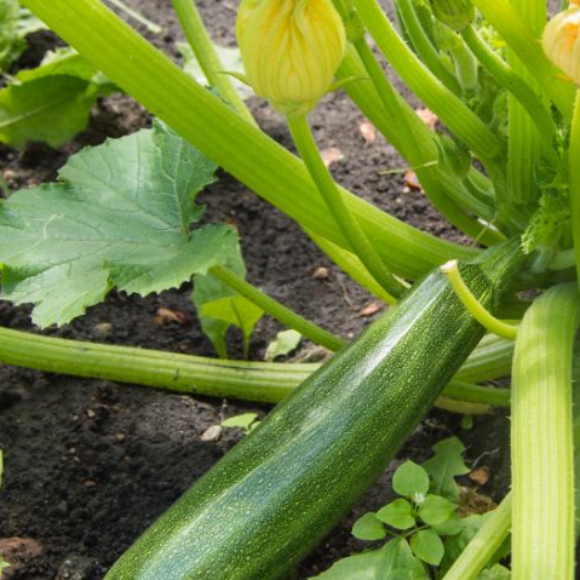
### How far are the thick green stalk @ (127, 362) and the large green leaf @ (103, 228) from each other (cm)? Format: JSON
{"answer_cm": 6.2}

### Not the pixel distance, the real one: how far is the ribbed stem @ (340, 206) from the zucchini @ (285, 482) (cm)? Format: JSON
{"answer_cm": 10.2}

